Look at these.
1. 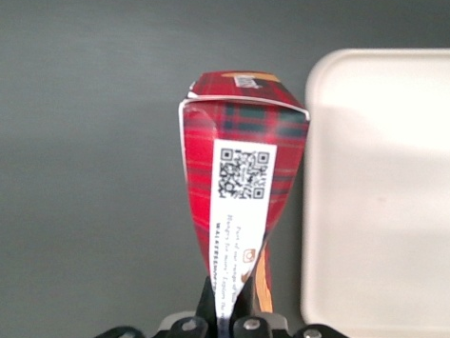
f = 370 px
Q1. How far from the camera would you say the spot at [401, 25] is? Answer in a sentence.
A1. The image puts the spot at [401, 25] at a depth of 11.7 in.

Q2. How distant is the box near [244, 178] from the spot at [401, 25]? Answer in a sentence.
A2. The 3D distance between the spot at [401, 25] and the box near [244, 178] comes to 9.9 in.

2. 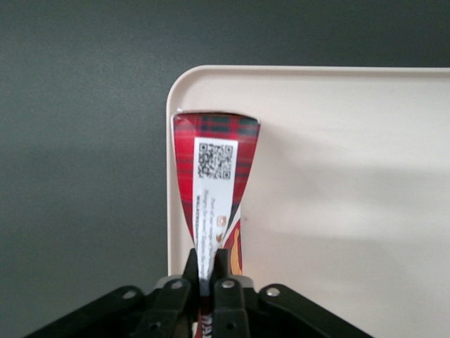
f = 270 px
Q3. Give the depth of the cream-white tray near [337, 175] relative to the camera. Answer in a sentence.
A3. Judging by eye, the cream-white tray near [337, 175] is 9.1 in from the camera.

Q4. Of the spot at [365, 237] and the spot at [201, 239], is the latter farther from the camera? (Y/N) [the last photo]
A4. N

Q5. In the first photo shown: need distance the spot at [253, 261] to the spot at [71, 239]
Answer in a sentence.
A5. As the crow flies, the spot at [253, 261] to the spot at [71, 239] is 11.3 in.

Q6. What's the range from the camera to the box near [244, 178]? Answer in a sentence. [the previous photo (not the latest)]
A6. The box near [244, 178] lies at roughly 5.0 in from the camera.

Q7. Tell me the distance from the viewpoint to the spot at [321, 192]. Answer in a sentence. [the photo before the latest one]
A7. Judging by eye, the spot at [321, 192] is 12.9 in from the camera.

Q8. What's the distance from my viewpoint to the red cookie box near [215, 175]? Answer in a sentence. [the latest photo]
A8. The camera depth at the red cookie box near [215, 175] is 5.0 in.

